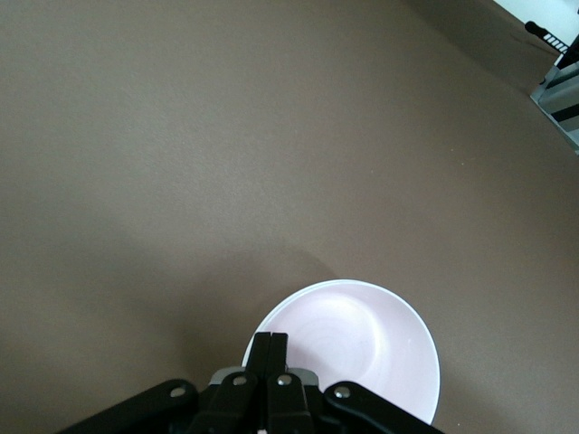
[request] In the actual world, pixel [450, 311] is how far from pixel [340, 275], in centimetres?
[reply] 9.2 centimetres
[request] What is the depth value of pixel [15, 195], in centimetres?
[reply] 21.8 centimetres
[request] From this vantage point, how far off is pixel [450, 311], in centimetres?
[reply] 26.7 centimetres
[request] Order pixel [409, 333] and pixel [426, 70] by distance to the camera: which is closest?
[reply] pixel [409, 333]
